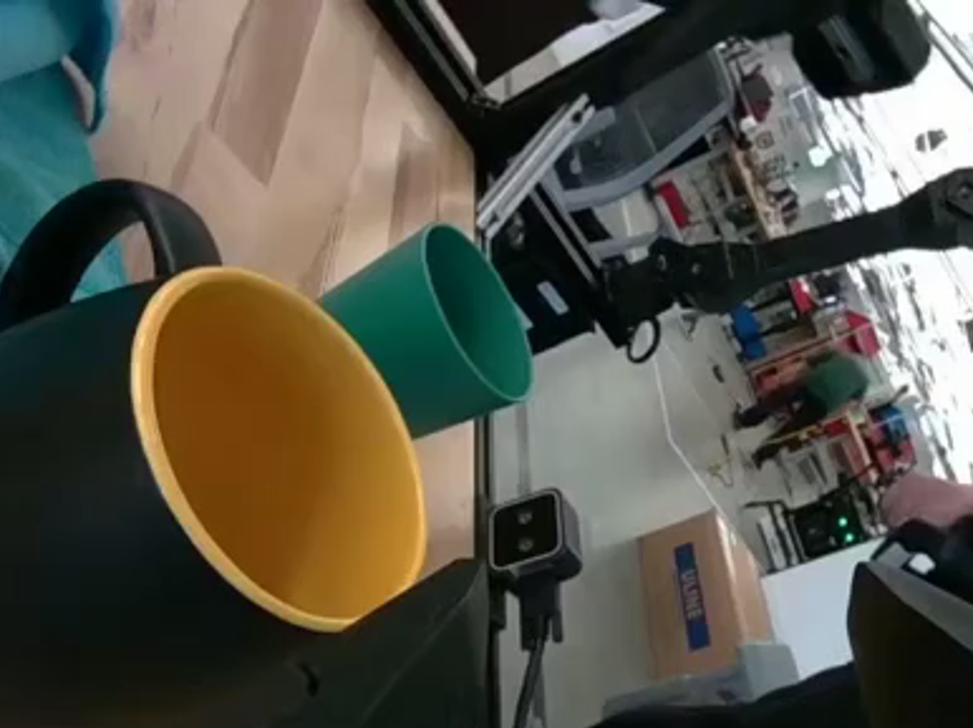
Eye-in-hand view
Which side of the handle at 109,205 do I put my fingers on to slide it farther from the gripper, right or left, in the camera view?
right
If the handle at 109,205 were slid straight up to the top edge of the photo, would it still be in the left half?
yes
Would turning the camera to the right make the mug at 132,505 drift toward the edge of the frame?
yes
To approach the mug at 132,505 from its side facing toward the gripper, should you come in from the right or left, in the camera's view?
right
